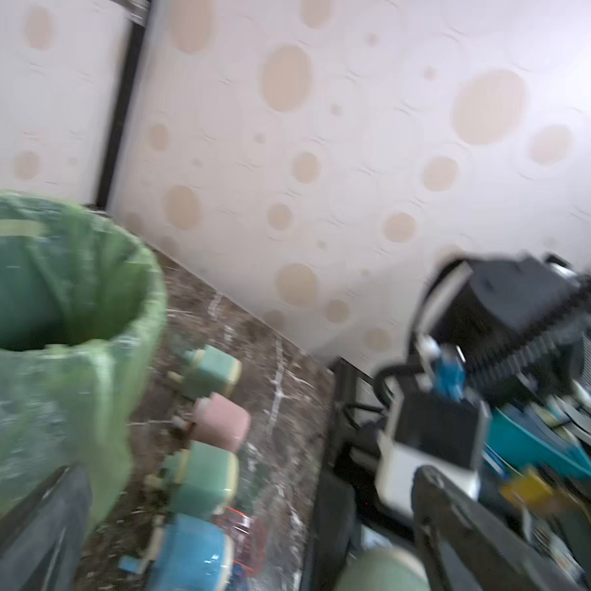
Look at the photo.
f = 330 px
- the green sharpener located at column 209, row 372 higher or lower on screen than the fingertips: higher
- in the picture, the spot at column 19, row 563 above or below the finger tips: below
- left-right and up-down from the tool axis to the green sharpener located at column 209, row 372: left by 57 millimetres, down by 237 millimetres
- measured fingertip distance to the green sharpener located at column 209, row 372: 415 millimetres
